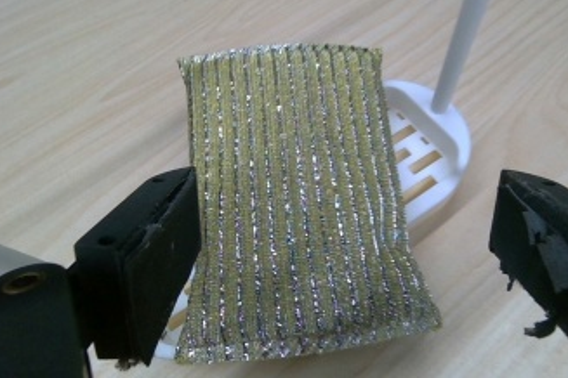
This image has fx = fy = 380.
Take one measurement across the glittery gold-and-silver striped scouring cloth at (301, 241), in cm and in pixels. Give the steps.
Real span ≈ 11.9 cm
Opposite edges: (288, 46), (309, 352)
Span in pixels = √((309 - 288)² + (352 - 46)²) = 307 px
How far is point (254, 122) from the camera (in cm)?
15.1
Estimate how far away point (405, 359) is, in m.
0.149
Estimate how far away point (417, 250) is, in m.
0.168
